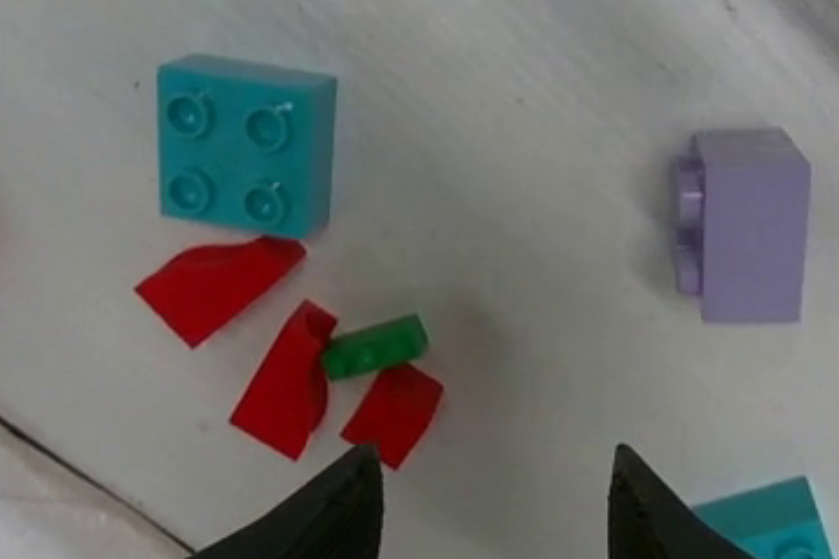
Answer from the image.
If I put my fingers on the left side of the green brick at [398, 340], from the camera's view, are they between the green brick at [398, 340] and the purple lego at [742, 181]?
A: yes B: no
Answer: B
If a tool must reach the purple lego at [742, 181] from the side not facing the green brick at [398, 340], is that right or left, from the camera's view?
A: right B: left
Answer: A
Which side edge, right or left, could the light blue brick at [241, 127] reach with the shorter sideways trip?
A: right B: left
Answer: B
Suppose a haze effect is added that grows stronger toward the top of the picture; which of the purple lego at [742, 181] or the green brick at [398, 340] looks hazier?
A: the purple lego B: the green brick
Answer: A
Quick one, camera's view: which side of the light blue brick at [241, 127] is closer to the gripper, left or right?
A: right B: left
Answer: A
